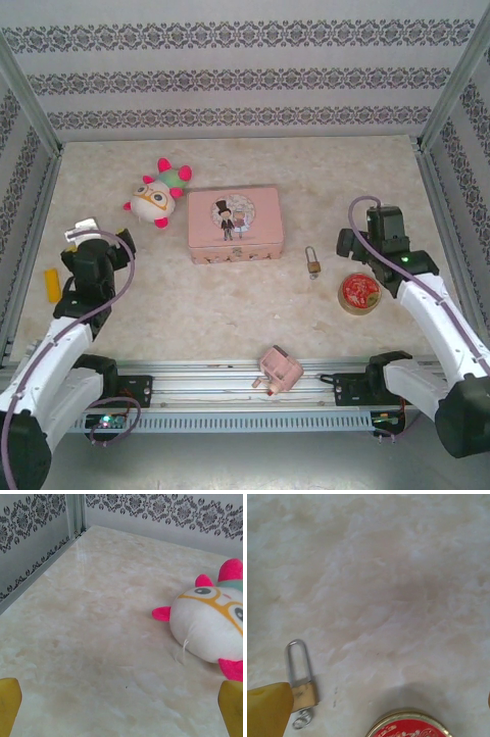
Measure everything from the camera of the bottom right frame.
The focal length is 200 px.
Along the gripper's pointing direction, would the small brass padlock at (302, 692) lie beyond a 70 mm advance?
yes

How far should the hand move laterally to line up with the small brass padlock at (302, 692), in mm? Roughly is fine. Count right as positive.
-95

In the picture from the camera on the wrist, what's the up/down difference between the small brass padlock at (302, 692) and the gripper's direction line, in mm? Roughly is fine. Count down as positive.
94

